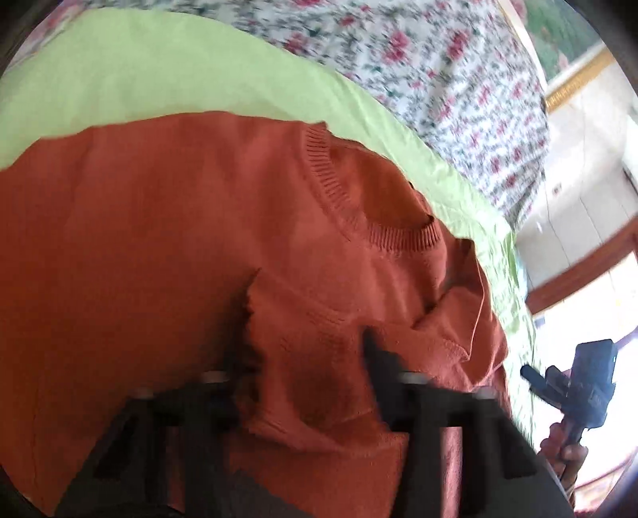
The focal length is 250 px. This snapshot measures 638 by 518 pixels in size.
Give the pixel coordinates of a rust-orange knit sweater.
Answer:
(159,239)

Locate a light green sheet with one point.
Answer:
(139, 72)

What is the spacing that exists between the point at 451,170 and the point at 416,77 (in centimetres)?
22.1

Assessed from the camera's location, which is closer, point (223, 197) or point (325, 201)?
point (223, 197)

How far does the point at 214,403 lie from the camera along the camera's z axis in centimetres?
6.3

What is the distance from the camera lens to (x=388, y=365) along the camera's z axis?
82 millimetres

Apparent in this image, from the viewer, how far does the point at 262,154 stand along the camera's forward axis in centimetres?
16.2

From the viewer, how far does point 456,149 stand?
0.414 m

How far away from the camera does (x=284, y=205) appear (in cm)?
16.1

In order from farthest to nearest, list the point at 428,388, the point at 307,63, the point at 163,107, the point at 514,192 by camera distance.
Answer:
the point at 514,192 → the point at 307,63 → the point at 163,107 → the point at 428,388

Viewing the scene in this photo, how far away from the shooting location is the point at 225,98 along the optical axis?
0.542ft

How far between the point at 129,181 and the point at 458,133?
1.726 feet

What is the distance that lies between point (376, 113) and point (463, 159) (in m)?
0.300

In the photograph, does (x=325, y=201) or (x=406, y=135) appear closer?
(x=325, y=201)

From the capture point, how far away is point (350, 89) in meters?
0.256

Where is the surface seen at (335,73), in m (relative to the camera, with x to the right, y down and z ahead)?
(0.026, -0.252, 0.247)

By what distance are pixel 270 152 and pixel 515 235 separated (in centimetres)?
100.4

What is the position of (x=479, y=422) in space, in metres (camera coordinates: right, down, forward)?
(0.048, 0.046, 0.049)

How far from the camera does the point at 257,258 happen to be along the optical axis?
13.9cm
